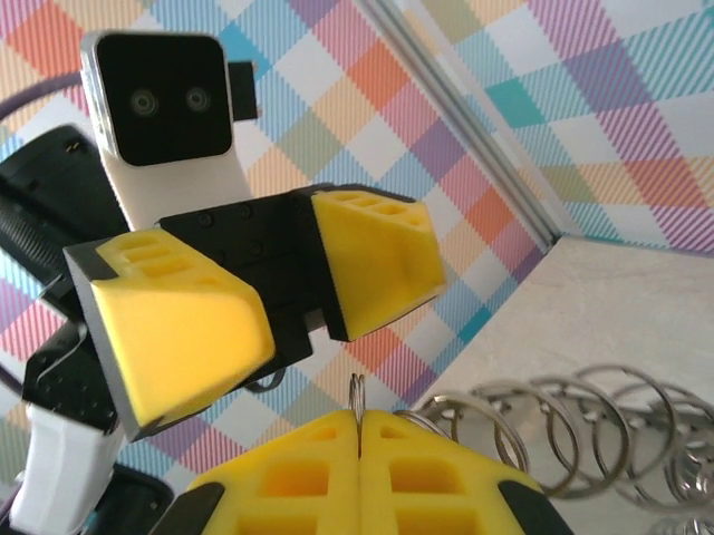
the depth at the point at (301, 61) in centimeters? Roughly is fine.
about 72 cm

Please compute the straight-line distance between the point at (301, 61) and the point at (664, 149). In centimeters, please. Roughly is fine.
about 55 cm

How far is the point at (582, 132) to the point at (335, 61) in centimeters? Roughly is fine.
about 41 cm

Find the distance between the point at (664, 149) and the camera. In centimeters, please. Roughly is fine.
about 56 cm

At what distance from the camera does the point at (335, 61) appear in centimeters? Roughly is fine.
about 74 cm

please estimate depth for the point at (616, 311)
In centimeters, please. Roughly is fine.
about 66 cm

Check: the point at (453, 200) nearer than 50 cm to camera?
no

